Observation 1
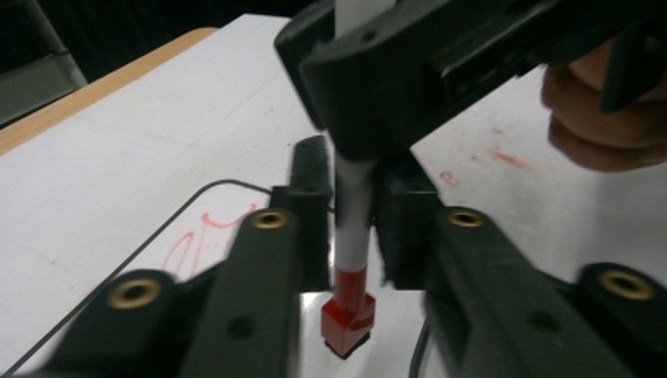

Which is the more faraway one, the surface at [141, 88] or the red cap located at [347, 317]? The surface at [141, 88].
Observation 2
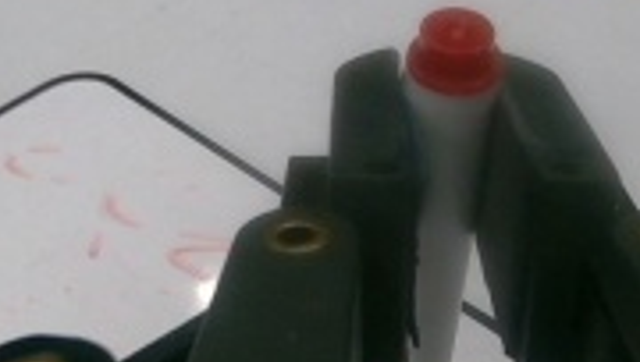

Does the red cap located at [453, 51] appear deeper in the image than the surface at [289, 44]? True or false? False.
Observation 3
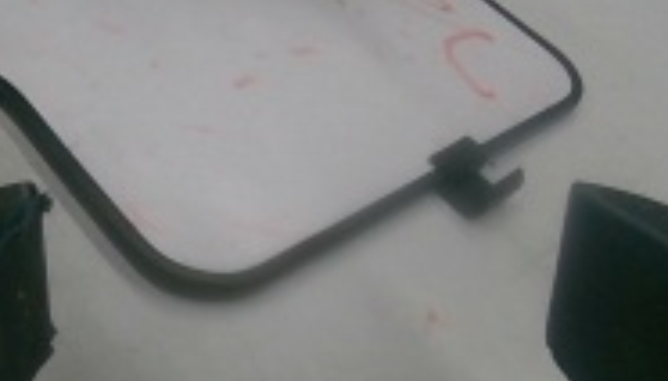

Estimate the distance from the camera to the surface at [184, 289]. 151mm.
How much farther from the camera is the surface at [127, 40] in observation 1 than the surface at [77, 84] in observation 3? 1353mm.
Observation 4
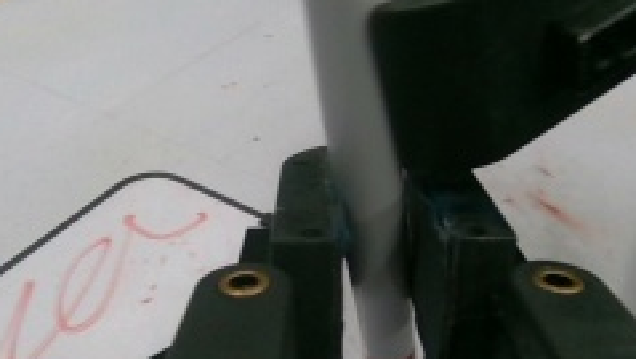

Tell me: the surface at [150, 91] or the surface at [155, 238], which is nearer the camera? The surface at [155, 238].
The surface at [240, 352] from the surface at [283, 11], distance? 405mm.
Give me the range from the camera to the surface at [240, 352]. 61mm.
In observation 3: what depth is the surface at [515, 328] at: 175mm.
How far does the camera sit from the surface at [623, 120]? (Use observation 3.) 248mm.
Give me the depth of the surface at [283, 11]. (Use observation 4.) 440mm.
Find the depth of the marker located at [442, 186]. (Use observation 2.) 96mm.
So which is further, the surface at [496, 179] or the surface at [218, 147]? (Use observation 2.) The surface at [218, 147].
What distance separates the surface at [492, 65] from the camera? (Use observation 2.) 90mm.
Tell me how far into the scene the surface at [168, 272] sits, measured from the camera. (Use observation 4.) 223mm.
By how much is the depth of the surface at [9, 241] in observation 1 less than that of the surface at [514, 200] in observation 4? 66mm.
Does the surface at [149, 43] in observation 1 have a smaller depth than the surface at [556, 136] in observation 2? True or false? False.
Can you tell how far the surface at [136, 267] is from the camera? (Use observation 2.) 230mm.
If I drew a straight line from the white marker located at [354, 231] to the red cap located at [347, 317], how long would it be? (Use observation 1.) 30mm.
